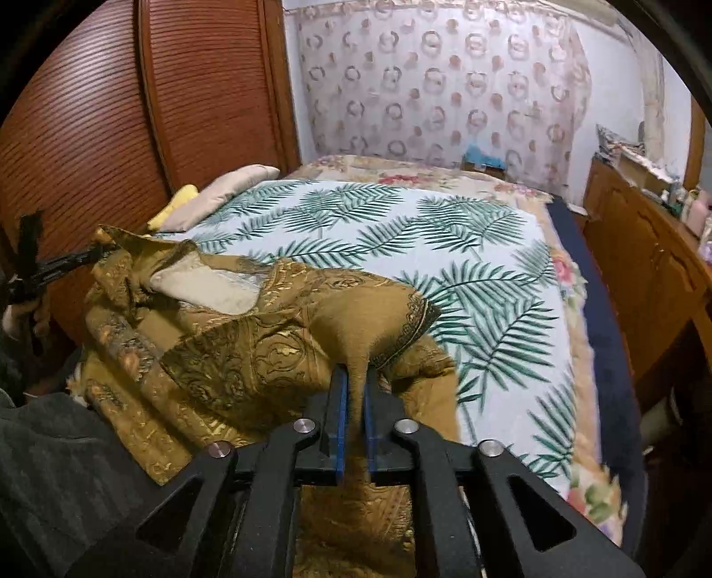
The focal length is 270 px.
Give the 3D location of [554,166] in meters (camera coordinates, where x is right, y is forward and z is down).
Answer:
(1.438, 1.436, -0.988)

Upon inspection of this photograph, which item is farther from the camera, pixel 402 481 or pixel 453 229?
pixel 453 229

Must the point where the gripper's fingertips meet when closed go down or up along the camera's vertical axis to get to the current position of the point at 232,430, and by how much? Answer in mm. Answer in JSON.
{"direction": "down", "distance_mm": 43}

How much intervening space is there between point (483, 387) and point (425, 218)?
25.6cm

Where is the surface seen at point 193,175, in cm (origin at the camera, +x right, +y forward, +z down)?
(-64.0, 87.8, -50.8)

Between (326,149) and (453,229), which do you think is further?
(326,149)

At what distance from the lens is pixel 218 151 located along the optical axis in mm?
954

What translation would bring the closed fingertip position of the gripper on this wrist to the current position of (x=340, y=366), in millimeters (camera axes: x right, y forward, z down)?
(-7, -15, -10)

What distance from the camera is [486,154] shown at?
1636 millimetres

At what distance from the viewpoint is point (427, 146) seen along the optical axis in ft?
5.89

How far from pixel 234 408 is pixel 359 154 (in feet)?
7.54

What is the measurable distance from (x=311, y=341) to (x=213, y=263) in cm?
21.7

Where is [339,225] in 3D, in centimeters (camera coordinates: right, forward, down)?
(-2.1, 36.6, -10.6)

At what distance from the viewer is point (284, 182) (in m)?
0.53

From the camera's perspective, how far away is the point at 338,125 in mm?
1936

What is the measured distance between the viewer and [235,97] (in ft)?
2.96

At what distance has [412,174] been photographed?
125.4cm

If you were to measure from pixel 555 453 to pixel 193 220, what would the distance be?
1.881 feet

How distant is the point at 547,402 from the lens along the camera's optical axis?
0.523ft

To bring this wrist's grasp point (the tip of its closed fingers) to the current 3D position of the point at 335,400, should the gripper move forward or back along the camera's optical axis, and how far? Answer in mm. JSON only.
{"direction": "back", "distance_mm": 38}

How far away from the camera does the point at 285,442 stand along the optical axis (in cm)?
6.8

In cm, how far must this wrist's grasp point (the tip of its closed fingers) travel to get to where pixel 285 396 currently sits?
3.7

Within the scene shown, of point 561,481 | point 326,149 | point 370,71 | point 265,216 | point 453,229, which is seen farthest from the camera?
point 326,149

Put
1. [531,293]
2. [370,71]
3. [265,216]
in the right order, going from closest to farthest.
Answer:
[531,293], [265,216], [370,71]

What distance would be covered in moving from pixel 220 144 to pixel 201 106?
0.689ft

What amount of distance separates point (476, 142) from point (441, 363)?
6.737 ft

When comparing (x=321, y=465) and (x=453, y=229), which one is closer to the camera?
(x=321, y=465)
